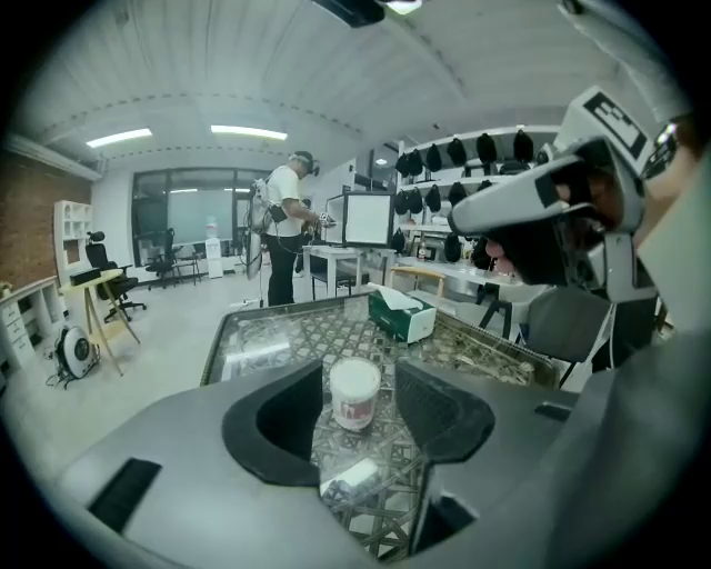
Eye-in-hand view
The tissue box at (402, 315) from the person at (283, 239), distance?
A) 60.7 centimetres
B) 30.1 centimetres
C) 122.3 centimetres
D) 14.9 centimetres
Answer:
C)
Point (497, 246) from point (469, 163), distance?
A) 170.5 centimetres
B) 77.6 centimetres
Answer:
A)
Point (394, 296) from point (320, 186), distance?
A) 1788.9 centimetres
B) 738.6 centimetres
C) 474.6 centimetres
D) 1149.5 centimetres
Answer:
C)
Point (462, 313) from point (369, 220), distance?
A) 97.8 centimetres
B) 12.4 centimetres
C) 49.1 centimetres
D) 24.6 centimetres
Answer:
A)
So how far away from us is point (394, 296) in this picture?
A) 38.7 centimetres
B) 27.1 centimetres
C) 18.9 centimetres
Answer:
A)
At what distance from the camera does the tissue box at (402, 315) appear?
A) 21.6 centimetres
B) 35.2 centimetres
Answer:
B)
